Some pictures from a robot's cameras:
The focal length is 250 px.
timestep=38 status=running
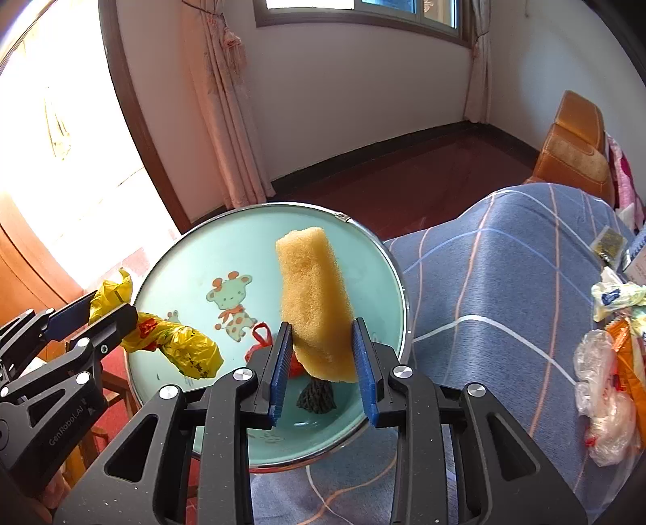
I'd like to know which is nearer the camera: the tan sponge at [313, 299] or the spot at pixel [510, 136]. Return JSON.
{"value": "tan sponge at [313, 299]"}

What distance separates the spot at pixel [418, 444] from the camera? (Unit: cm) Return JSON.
{"value_cm": 4.6}

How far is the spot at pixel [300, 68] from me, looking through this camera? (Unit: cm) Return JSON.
{"value_cm": 83.5}

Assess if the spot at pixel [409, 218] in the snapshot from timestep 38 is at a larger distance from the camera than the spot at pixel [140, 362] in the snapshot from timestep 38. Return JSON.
{"value": true}

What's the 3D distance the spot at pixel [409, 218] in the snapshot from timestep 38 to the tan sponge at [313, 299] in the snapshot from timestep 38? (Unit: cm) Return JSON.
{"value_cm": 112.1}

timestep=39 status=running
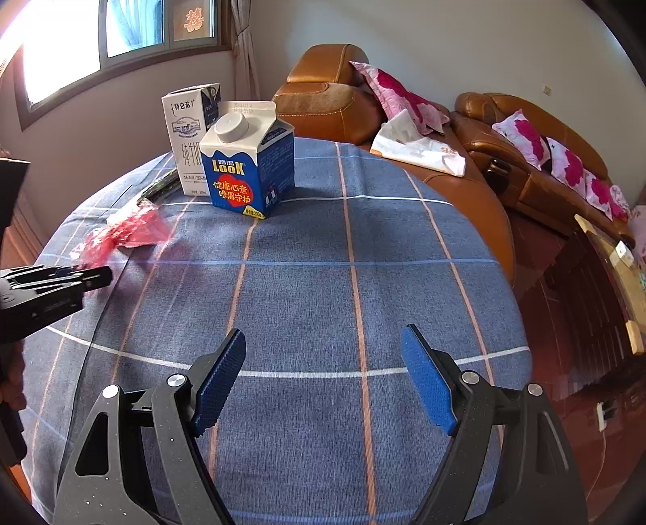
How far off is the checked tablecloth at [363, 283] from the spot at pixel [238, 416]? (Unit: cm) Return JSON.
{"value_cm": 13.1}

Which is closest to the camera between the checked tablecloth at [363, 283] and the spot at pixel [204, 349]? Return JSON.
{"value": "spot at pixel [204, 349]"}

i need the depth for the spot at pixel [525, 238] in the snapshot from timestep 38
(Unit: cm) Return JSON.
{"value_cm": 16.7}

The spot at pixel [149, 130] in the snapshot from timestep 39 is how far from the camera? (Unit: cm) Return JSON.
{"value_cm": 116.3}

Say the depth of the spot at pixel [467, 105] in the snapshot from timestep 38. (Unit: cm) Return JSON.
{"value_cm": 163.5}

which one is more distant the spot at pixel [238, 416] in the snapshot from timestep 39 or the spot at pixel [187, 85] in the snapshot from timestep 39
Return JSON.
{"value": "spot at pixel [187, 85] in the snapshot from timestep 39"}

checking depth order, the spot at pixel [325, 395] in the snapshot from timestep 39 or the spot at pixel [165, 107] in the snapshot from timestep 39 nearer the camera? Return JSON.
{"value": "spot at pixel [325, 395] in the snapshot from timestep 39"}

